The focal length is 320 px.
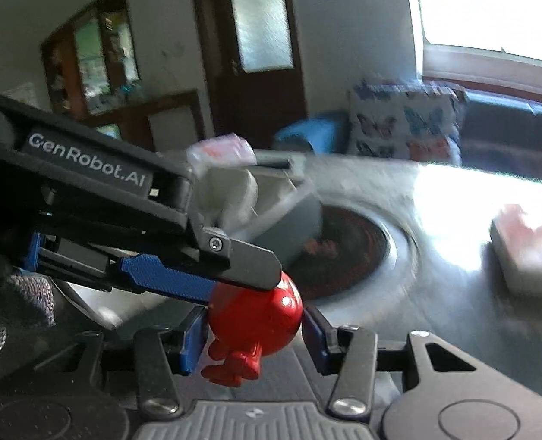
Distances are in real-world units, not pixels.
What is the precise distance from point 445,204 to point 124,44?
3.476 m

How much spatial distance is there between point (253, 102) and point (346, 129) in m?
1.053

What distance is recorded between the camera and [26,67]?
3.108 meters

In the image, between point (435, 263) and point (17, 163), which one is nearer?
point (17, 163)

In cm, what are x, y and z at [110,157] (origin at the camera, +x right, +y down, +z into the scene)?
(-4.3, -1.8, 7.9)

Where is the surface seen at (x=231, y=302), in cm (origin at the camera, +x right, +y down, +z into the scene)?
(-1.6, 3.3, 12.6)

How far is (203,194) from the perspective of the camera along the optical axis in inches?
18.62

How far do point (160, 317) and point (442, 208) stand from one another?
397 mm

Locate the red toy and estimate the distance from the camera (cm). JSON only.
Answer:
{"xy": [259, 320], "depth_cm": 12.3}

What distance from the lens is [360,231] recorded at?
397mm

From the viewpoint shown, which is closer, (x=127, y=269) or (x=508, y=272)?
(x=127, y=269)

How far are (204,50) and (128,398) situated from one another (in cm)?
259.2

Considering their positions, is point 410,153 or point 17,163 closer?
point 17,163

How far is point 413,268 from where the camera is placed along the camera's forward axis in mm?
313

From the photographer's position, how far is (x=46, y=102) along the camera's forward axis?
3531 mm

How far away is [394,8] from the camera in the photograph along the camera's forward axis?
1.522 meters

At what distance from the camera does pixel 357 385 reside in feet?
0.211

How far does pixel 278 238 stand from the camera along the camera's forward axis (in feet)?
1.054
